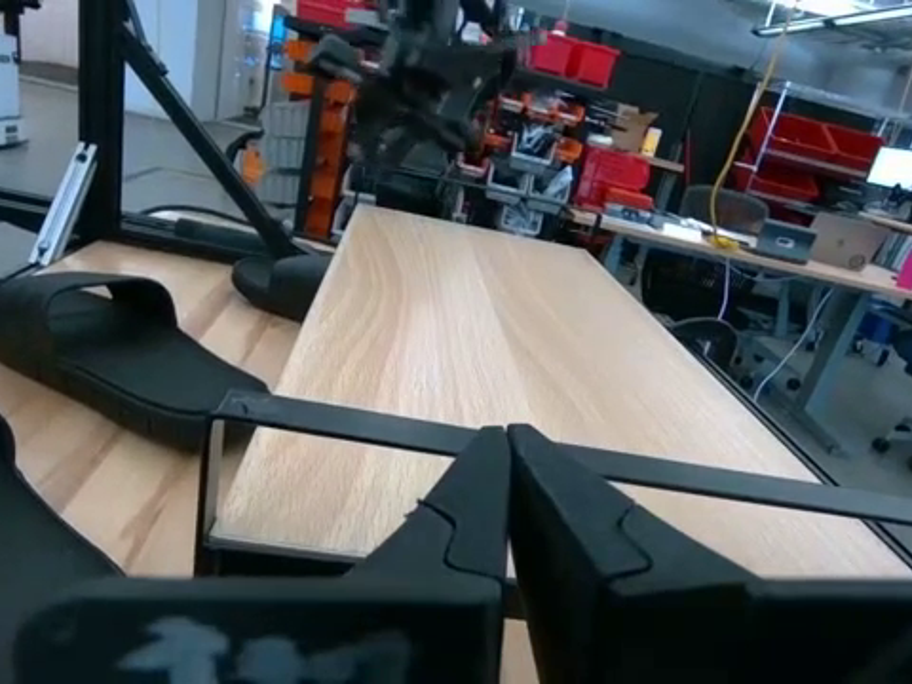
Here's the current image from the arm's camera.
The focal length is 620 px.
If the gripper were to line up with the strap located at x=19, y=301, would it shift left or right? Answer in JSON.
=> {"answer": "left"}
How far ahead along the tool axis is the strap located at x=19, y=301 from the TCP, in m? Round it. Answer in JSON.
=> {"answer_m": 0.30}
